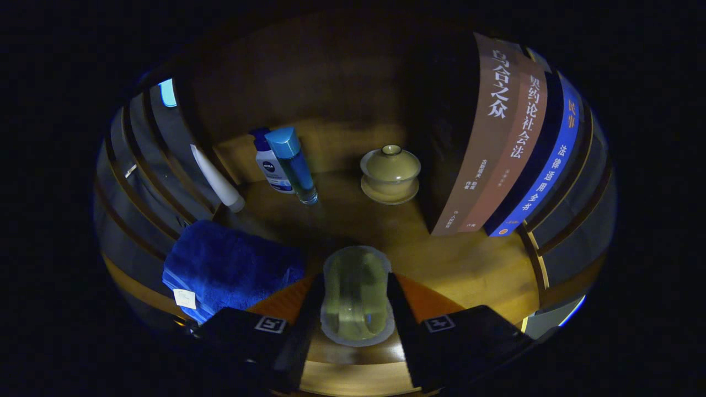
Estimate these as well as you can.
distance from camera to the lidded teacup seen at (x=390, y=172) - 21.8 centimetres
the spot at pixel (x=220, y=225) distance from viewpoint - 19.0 centimetres
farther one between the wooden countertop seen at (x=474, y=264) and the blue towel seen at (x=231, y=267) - The wooden countertop
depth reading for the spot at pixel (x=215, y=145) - 24.9 centimetres
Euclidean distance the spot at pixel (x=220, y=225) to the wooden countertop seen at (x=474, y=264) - 33.5 centimetres
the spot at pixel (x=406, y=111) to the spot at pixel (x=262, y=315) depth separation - 15.6 centimetres
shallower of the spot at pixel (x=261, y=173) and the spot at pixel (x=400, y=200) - The spot at pixel (x=400, y=200)
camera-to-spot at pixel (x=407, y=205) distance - 25.7 centimetres
